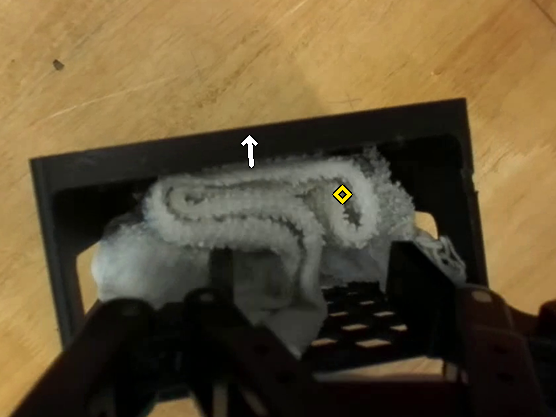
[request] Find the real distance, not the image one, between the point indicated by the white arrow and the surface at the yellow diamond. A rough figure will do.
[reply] Somewhere around 44 mm.
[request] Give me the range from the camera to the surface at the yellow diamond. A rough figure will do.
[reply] It's about 171 mm away.
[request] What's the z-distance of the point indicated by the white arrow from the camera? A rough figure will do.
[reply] 143 mm.
